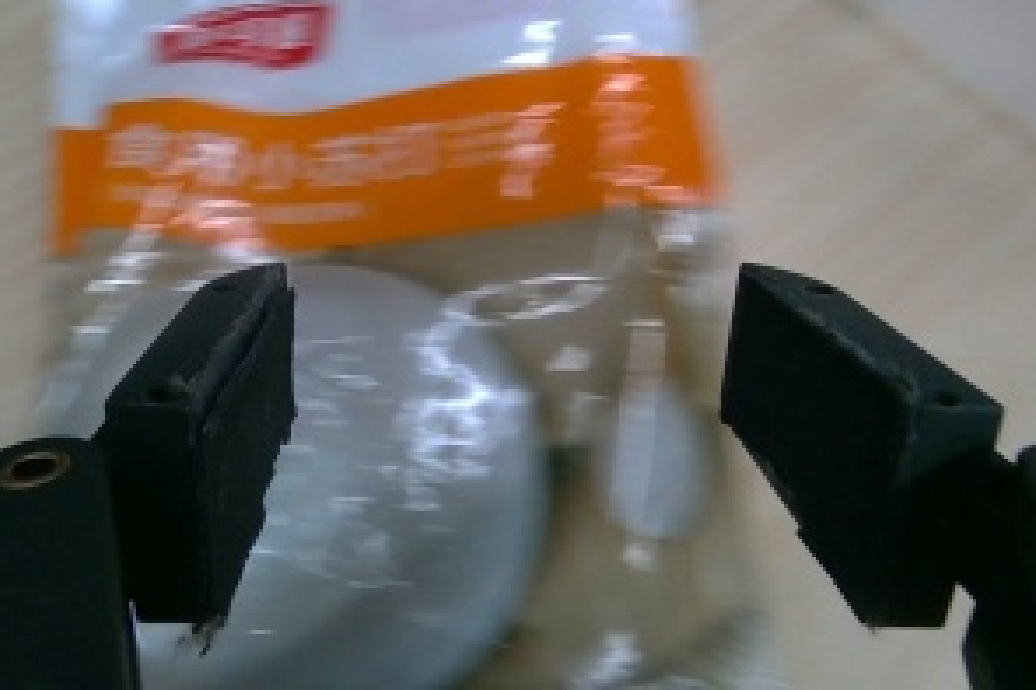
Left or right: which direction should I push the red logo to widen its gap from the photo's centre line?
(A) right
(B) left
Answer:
B
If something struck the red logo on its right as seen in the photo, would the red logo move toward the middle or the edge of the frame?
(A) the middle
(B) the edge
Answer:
B
